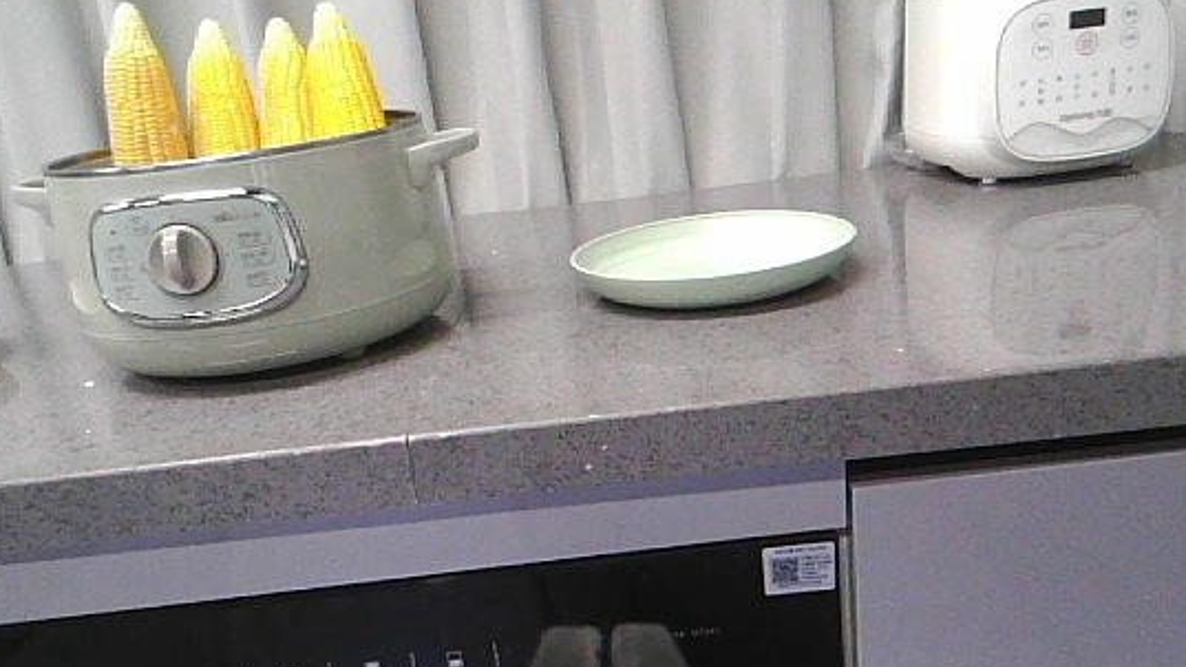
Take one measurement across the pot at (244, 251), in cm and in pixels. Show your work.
Real size ≈ 23.6 cm
Endpoints: (67, 276), (450, 223)
Size in the image = √((450 − 67)² + (276 − 223)²) = 387 px
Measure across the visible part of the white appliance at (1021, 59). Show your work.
Real size ≈ 22.4 cm
Endpoints: (904, 59), (1171, 59)
Size in the image = 1171 − 904 = 267 px
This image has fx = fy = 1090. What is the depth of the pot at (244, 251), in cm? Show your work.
Depth = focal length × real size / size in the image = 1090 × 23.6 / 387 = 66.5 cm
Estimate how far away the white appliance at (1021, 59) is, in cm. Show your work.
Depth = focal length × real size / size in the image = 1090 × 22.4 / 267 = 91.4 cm
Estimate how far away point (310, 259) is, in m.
0.642
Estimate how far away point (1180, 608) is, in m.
0.612
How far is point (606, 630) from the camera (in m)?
0.626
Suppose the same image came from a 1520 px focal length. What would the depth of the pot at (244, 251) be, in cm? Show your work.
Depth = focal length × real size / size in the image = 1520 × 23.6 / 387 = 92.7 cm
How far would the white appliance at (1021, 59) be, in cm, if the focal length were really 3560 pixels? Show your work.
Depth = focal length × real size / size in the image = 3560 × 22.4 / 267 = 298.7 cm
